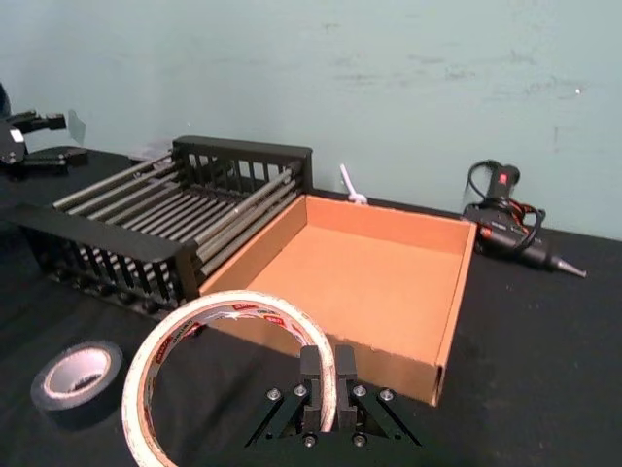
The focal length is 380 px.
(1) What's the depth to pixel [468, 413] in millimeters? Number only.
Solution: 254
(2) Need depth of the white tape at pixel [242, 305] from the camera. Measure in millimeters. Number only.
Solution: 199
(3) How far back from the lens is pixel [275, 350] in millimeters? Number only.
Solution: 311
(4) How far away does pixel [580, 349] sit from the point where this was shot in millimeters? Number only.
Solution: 294
